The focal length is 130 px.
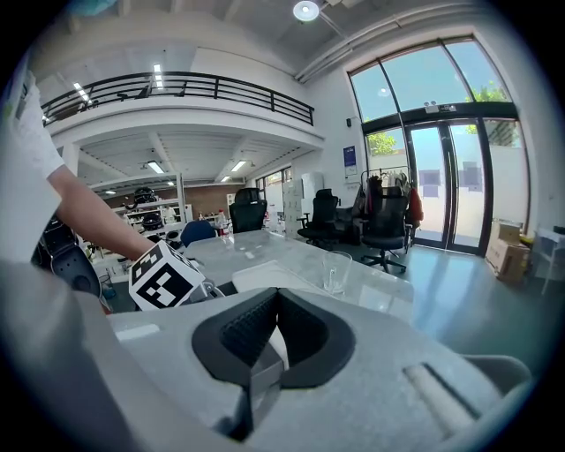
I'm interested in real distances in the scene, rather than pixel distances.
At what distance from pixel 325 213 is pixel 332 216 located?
0.189 meters

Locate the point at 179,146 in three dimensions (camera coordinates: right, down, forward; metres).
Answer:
(-2.592, -1.937, 2.641)

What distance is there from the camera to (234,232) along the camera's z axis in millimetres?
1481

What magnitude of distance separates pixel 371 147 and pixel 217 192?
5224mm

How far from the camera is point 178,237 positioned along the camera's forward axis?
1.906m

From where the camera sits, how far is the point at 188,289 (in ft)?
0.463

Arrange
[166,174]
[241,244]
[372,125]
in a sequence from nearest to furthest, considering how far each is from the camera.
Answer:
[241,244], [166,174], [372,125]

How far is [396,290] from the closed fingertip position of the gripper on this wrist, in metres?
0.416

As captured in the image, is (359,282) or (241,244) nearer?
(359,282)

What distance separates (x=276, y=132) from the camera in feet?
8.046

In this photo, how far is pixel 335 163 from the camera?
3064mm

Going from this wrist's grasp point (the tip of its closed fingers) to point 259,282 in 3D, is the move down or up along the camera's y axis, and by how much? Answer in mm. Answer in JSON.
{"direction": "down", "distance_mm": 85}

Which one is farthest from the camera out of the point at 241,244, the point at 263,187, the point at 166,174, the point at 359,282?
the point at 263,187

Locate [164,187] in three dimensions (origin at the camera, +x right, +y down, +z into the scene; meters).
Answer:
(-4.709, -1.423, 4.281)

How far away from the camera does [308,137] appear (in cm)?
294.0

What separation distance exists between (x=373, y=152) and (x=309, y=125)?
1.678 metres

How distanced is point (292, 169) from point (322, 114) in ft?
6.434

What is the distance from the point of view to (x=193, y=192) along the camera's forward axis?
4581 millimetres

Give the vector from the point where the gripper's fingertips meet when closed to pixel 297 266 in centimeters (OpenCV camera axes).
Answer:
(7.3, 12.0, 40.6)

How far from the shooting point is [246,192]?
140.4 centimetres

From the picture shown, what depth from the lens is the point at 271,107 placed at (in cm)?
250.3

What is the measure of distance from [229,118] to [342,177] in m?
2.710

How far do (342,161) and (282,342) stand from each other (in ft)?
11.550

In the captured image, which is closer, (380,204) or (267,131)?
(380,204)

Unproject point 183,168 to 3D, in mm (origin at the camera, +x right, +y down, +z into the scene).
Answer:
(-3607, -2012, 4058)

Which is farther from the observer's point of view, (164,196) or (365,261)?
(164,196)

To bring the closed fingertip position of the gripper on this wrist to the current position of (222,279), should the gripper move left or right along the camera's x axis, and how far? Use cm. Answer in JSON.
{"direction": "left", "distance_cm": 20.3}
